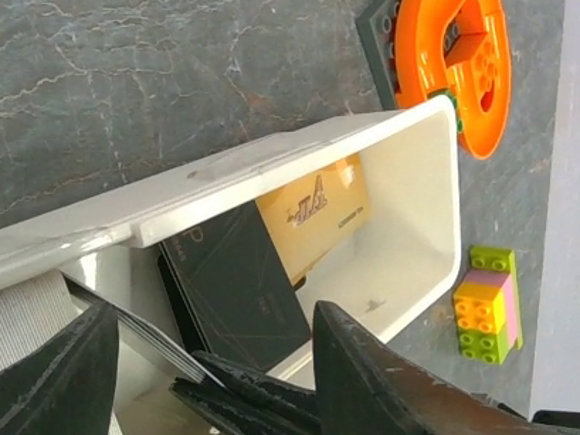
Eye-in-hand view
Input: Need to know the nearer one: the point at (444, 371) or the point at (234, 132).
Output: The point at (234, 132) is closer to the camera.
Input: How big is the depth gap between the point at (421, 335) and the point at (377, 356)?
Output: Close to 0.347 metres.
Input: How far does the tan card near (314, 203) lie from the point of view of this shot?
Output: The depth is 0.305 metres.
